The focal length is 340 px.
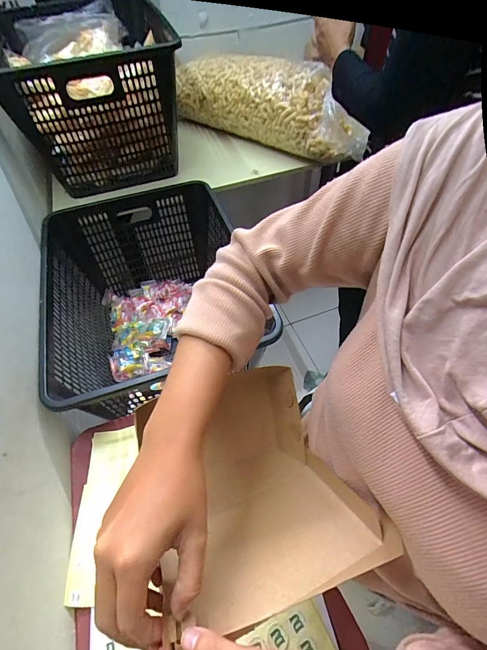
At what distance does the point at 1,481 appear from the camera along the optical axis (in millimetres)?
412

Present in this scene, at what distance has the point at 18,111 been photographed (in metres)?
0.736

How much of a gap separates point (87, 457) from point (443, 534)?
0.579 m

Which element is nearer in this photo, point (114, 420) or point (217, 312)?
point (217, 312)

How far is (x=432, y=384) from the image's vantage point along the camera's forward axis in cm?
21.8

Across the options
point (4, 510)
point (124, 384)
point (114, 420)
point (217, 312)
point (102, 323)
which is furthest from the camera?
point (102, 323)

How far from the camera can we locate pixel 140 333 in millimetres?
944

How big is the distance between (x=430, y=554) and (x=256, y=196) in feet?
3.085

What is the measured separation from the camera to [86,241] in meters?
0.944

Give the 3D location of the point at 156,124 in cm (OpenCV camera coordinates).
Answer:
(-21.7, -50.0, 83.9)

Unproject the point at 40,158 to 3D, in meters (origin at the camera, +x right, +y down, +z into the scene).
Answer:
(-0.502, -0.412, 0.833)

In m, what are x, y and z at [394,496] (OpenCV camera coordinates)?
(0.106, 0.121, 0.237)

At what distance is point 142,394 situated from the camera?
2.034 feet

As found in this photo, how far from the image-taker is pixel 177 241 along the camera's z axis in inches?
40.62

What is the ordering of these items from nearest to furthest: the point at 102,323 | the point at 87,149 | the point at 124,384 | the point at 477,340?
the point at 477,340
the point at 124,384
the point at 87,149
the point at 102,323

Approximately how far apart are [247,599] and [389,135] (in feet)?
2.928

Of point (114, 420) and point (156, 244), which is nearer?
point (114, 420)

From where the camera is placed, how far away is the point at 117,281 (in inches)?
41.48

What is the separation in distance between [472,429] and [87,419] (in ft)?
2.135

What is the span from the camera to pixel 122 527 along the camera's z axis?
0.689 feet

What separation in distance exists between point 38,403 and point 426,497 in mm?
554

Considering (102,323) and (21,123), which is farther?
(102,323)

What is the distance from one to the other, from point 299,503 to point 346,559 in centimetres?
6.8
